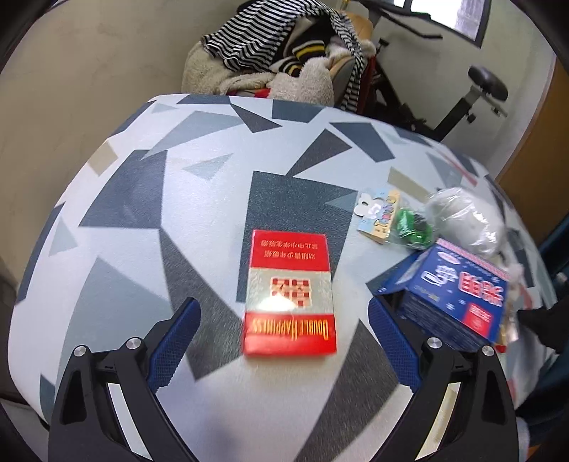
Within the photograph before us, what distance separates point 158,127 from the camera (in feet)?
0.91

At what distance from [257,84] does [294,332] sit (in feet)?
2.22

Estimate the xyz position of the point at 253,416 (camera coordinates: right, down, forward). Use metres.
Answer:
(-0.019, 0.115, 0.103)

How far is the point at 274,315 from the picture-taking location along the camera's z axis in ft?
0.41

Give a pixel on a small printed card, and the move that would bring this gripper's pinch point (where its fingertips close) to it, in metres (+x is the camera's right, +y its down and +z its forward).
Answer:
(378, 216), offset (0.099, -0.054, 0.079)

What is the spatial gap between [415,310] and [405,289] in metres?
0.02

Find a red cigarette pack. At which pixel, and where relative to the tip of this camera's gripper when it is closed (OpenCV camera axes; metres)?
(290, 293), offset (0.005, 0.001, 0.002)

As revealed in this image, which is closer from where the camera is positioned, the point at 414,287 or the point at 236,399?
the point at 236,399

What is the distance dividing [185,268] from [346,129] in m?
0.34

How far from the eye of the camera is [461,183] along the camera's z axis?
12.34 inches

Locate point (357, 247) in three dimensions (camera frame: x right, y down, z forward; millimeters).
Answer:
(68, 10, 191)

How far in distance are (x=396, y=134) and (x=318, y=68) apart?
0.27 metres

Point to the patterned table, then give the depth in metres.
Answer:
(124,248), 0.157 metres

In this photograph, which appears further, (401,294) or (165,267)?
(165,267)

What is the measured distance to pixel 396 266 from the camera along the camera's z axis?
0.18 metres

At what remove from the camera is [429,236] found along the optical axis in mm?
192

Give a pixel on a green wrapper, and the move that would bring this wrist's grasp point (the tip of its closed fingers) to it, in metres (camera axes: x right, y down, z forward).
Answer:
[408,227], offset (0.126, -0.043, 0.062)

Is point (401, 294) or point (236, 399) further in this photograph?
point (401, 294)

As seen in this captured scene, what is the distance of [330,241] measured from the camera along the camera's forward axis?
0.19 meters

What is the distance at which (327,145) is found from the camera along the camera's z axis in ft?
0.96

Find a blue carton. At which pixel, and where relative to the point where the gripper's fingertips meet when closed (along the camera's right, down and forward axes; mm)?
(451,301), offset (115, 10, -20)

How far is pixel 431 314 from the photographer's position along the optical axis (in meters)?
0.12

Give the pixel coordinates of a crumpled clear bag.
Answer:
(465, 220)
